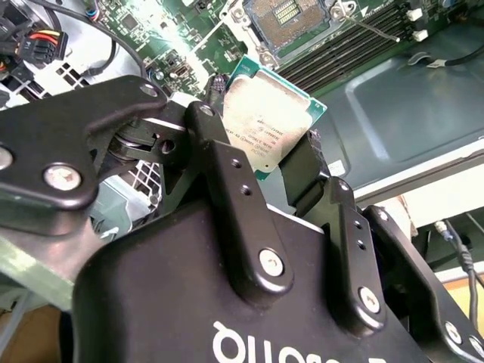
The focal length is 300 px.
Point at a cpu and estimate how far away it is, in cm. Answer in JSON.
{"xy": [268, 113], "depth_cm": 14.6}
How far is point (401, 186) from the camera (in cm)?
19.5
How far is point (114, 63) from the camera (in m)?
0.306
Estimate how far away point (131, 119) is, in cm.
10.1
